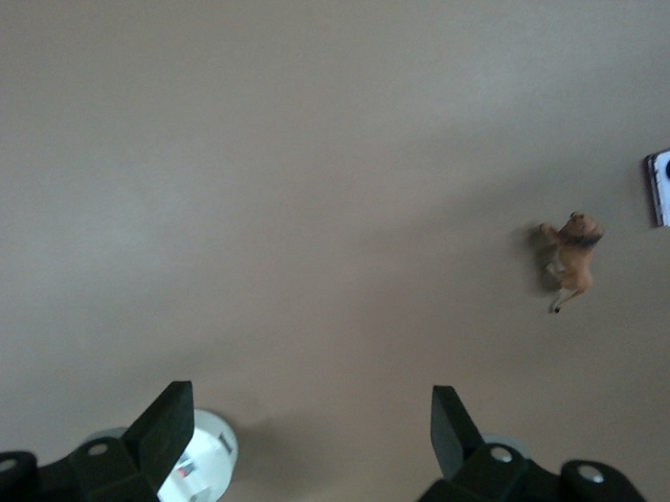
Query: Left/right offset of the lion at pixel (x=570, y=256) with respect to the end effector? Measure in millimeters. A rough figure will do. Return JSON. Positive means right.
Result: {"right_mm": 264}
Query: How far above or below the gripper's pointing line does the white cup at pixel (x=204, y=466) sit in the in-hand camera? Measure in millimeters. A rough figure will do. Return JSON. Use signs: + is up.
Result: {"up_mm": -219}
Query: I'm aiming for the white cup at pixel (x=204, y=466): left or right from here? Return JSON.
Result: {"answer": "left"}
